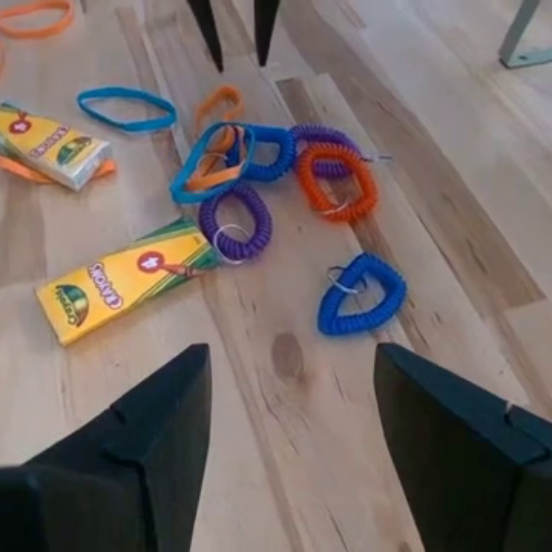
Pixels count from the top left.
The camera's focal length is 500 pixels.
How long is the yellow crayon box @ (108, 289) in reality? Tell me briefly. 9.6 centimeters or so.
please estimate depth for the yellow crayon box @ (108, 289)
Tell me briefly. 26.8 centimeters or so.
